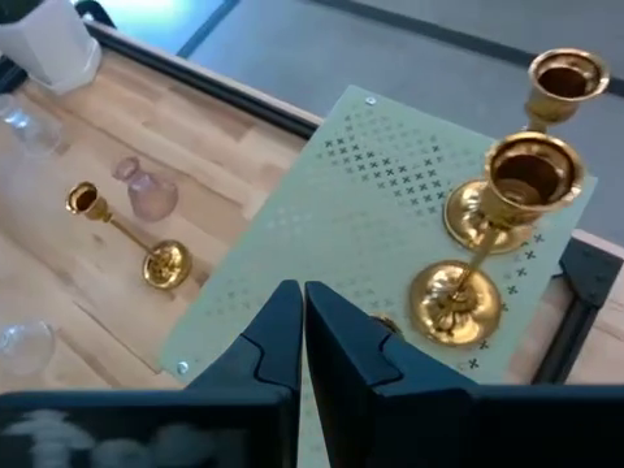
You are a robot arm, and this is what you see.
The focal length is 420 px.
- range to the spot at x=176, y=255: 20.8in
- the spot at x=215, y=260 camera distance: 21.1in
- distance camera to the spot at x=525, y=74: 64.5in
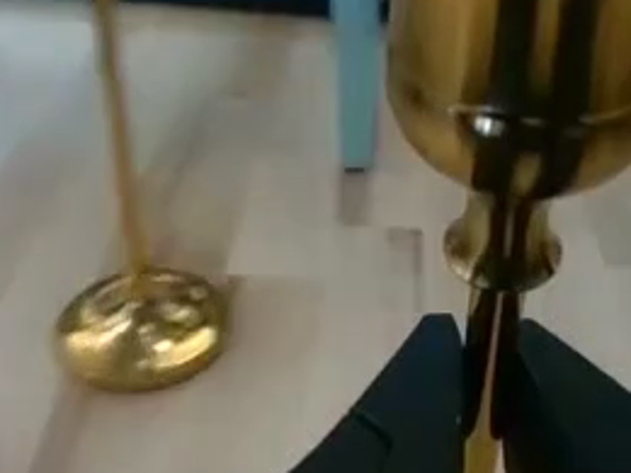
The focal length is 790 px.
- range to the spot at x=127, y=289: 12.5in
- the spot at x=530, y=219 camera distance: 3.2in
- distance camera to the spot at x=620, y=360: 12.2in
